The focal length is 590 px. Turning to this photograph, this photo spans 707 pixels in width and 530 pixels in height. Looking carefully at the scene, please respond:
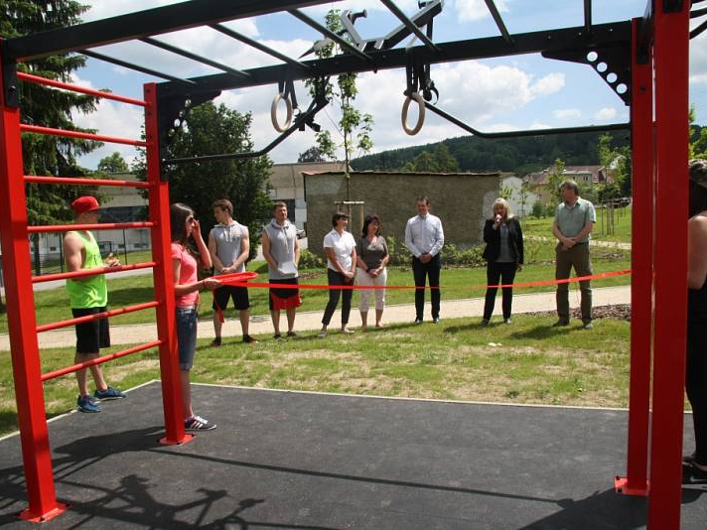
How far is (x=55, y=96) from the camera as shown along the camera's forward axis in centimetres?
1356

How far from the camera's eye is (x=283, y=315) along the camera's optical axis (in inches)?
406

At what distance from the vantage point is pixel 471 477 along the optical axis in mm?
3446

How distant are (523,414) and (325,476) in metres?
1.76

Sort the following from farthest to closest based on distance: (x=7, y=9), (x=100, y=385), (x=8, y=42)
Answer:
1. (x=7, y=9)
2. (x=100, y=385)
3. (x=8, y=42)

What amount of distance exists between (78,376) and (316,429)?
7.14 feet

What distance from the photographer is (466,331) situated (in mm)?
7802

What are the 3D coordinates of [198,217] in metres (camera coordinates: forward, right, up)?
(17.05, -4.48, 1.36)

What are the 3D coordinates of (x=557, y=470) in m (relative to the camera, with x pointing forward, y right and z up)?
(3.49, 1.20, -1.21)

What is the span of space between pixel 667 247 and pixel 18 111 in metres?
3.19

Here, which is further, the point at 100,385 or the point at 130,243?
the point at 130,243

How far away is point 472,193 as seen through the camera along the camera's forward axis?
19.4 meters

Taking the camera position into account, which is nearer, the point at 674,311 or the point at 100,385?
the point at 674,311

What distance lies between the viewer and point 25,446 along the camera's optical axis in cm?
320

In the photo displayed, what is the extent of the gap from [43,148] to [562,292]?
10.8 metres

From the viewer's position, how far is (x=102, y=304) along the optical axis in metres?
5.14

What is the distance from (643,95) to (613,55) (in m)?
0.27

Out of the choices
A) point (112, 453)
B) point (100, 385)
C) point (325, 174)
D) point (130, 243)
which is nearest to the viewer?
point (112, 453)

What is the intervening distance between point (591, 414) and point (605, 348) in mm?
2387

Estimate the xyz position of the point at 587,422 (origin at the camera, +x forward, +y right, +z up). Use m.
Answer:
(4.27, 1.68, -1.13)

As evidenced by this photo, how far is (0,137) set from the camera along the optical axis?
3.00 metres

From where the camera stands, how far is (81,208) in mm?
4637

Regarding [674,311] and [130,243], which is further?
[130,243]
